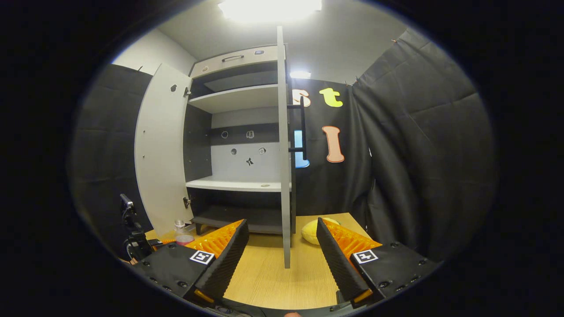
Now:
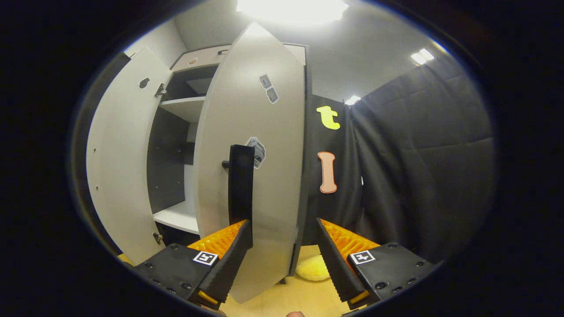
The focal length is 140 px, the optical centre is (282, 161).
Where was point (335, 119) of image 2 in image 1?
[338, 98]
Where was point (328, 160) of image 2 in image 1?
[333, 134]
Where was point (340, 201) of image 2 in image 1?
[350, 171]
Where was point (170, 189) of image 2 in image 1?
[200, 165]
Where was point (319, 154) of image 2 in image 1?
[323, 128]
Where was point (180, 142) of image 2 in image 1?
[206, 129]
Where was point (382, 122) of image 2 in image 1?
[378, 95]
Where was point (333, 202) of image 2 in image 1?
[342, 172]
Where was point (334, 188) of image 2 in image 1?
[341, 158]
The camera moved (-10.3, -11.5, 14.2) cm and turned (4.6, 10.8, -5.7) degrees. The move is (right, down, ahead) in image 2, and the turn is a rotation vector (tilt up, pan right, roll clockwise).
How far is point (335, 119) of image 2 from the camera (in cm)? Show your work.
Same point in image 1: (338, 98)
Lens distortion: too large to triangulate
Depth by eye ~ 109.5 cm
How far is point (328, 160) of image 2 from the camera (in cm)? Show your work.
Same point in image 1: (333, 134)
Lens distortion: too large to triangulate
Depth by eye ~ 91.7 cm
